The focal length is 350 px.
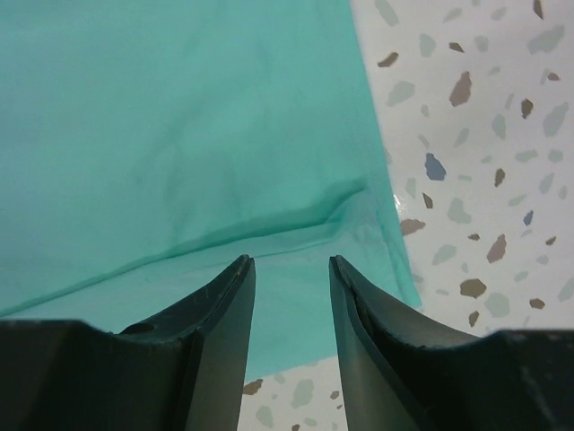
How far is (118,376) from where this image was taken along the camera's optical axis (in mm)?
44

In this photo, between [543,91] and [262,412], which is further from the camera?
[262,412]

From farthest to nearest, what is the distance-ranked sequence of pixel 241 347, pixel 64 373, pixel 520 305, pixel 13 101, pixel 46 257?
1. pixel 520 305
2. pixel 46 257
3. pixel 13 101
4. pixel 241 347
5. pixel 64 373

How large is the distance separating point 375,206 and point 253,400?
0.18 metres

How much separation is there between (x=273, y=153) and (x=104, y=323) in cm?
17.0

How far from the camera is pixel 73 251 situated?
236mm

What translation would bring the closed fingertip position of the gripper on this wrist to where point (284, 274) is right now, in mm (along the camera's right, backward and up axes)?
(-5, -102, -20)

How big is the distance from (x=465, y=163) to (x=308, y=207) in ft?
0.38

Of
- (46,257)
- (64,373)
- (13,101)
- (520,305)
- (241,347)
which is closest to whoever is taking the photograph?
(64,373)

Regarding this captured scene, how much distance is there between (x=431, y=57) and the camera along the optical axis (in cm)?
22.6

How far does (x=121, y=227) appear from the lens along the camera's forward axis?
9.24 inches

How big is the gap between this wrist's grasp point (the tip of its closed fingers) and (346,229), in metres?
0.11

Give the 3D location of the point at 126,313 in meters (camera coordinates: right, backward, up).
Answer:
(-0.119, -0.249, -0.066)

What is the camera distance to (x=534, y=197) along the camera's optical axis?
0.26 m

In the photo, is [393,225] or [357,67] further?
[393,225]

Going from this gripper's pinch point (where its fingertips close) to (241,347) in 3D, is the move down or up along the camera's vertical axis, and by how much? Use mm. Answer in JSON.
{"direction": "down", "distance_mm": 24}

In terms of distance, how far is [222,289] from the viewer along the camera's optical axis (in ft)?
0.34

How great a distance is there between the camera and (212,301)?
0.09 m

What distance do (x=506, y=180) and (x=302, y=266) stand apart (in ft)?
0.52

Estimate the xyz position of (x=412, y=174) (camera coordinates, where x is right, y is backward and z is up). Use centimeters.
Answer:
(8.1, -24.3, 3.2)

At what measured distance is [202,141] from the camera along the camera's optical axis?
0.742ft

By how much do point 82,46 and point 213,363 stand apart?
0.708ft

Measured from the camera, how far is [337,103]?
0.747ft

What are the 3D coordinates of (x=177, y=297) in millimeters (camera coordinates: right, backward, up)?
(-83, -250, -54)

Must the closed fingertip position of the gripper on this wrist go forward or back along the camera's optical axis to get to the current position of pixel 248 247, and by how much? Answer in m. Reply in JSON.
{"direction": "forward", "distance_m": 0.095}

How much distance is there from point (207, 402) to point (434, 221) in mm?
219

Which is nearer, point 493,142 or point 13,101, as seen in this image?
point 13,101
